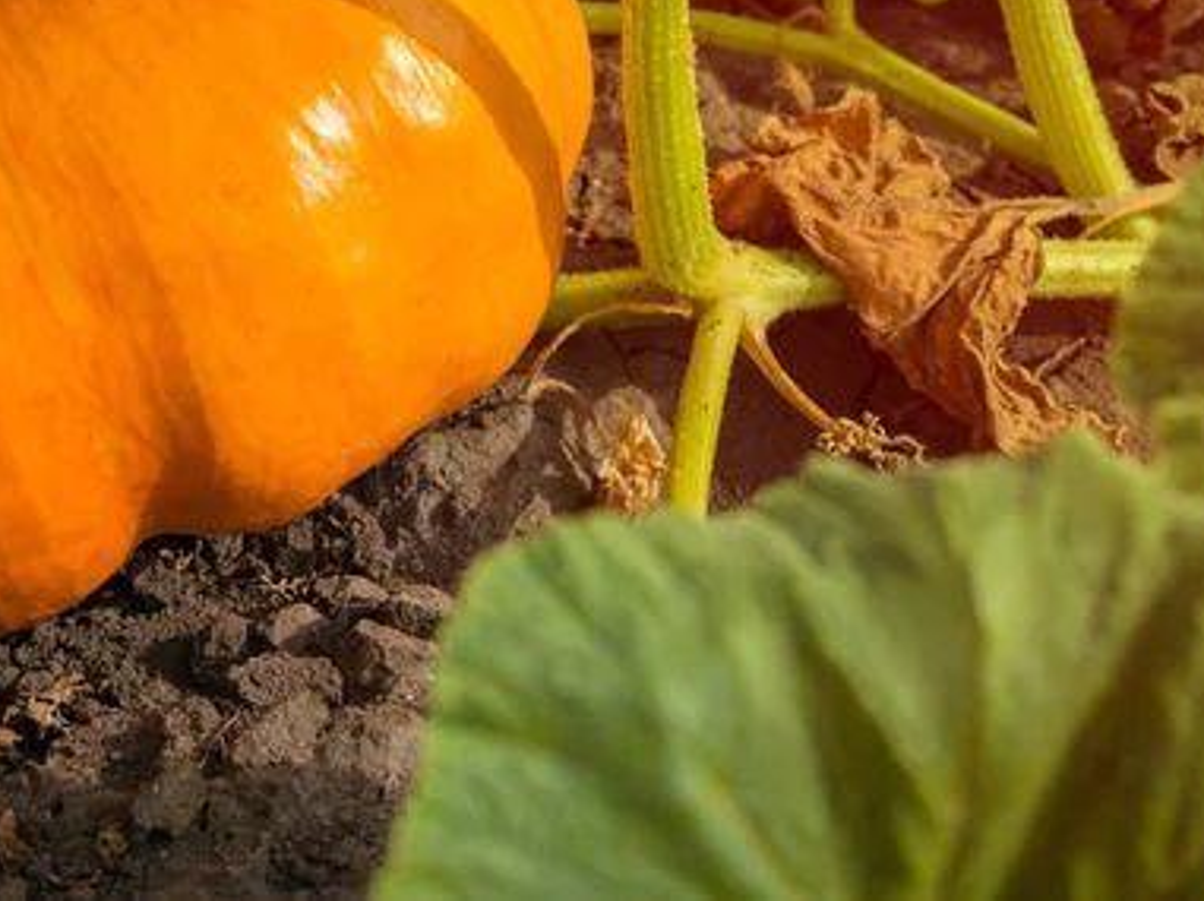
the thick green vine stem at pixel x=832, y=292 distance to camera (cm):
94.4
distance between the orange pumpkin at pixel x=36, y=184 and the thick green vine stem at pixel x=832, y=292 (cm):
22.9
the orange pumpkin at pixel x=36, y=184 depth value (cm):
83.8
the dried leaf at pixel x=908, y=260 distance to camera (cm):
93.6
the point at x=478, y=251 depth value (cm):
88.4
